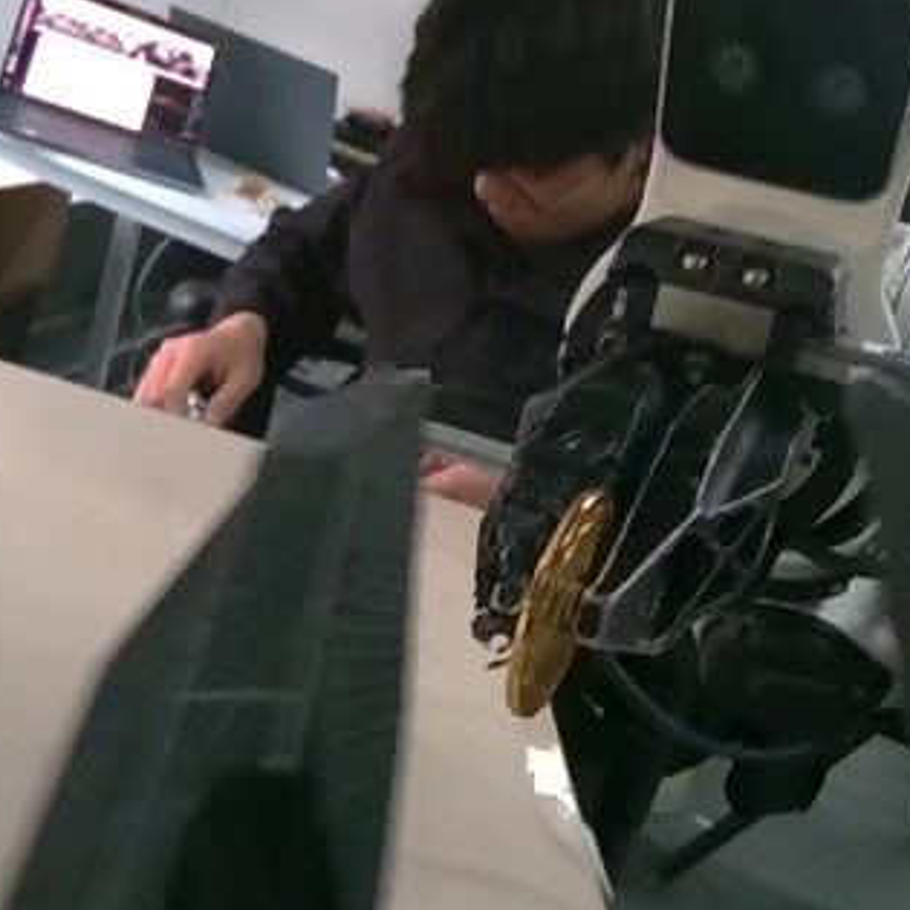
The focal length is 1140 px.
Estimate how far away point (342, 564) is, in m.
0.07
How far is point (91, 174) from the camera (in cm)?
139.9
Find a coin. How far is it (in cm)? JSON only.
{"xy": [556, 596], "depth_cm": 13.5}
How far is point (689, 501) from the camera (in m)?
0.16
